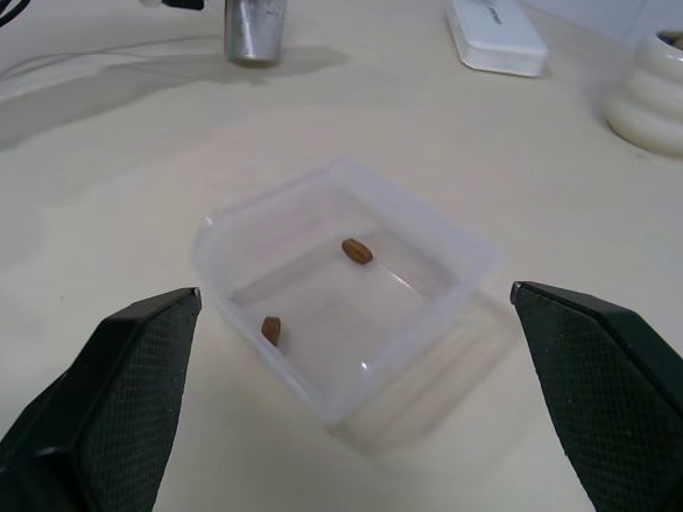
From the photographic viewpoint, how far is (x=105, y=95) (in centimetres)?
37.6

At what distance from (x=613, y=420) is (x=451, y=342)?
175mm

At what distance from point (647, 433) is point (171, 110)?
385 millimetres

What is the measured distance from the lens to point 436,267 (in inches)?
11.03

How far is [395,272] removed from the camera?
0.274m

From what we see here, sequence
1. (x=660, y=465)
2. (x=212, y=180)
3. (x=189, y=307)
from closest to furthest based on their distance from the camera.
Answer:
1. (x=660, y=465)
2. (x=189, y=307)
3. (x=212, y=180)

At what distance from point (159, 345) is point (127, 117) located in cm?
33.4

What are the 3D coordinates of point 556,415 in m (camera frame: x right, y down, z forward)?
(0.040, 0.030, 0.087)

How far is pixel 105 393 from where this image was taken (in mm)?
60

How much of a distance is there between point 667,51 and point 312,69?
1.024ft

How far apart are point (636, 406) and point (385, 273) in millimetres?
207

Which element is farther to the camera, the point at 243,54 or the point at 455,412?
the point at 243,54

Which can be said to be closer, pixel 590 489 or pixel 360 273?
pixel 590 489

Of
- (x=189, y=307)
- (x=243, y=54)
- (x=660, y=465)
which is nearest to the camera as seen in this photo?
(x=660, y=465)

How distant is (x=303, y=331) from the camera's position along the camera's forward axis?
235mm

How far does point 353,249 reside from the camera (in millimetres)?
274

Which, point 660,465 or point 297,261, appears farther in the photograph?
point 297,261

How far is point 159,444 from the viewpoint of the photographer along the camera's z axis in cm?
7.6

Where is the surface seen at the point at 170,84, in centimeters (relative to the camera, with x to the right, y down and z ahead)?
(-15.1, -15.2, 40.2)

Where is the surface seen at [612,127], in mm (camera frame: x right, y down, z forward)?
(261, -124, 455)

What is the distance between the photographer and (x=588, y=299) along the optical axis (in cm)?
8.6

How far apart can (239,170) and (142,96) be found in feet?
0.446

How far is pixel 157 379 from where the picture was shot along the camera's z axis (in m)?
0.077
